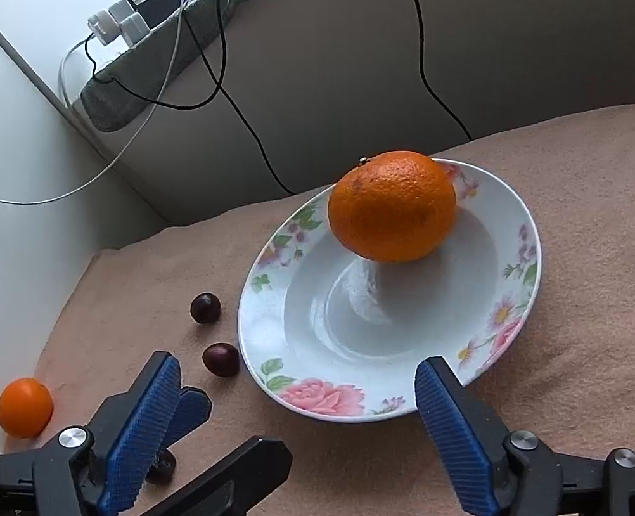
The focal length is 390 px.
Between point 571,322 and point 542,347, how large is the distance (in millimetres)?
21

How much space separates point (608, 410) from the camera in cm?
13.1

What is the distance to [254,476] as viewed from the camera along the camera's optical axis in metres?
0.100

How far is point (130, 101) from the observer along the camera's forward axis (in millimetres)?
454

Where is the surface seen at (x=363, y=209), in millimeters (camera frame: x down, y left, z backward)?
(-25, -24, -200)

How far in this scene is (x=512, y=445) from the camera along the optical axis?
0.222 ft

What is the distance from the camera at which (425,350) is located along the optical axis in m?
0.196

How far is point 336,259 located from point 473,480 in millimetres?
204

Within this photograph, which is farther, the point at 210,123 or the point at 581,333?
the point at 210,123

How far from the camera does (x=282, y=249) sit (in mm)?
269

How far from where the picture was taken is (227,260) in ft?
1.113

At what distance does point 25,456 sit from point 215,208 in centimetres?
55.5

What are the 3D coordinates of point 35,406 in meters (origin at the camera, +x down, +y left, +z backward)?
(0.161, 0.301, -0.316)

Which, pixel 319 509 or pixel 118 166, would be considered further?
pixel 118 166

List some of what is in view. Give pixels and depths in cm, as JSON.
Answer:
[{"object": "orange", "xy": [392, 215], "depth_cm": 19.5}, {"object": "plate", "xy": [514, 315], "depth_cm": 15.8}]

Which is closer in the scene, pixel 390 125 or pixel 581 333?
pixel 581 333

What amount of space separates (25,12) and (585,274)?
0.764 m

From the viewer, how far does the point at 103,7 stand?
1.806 feet
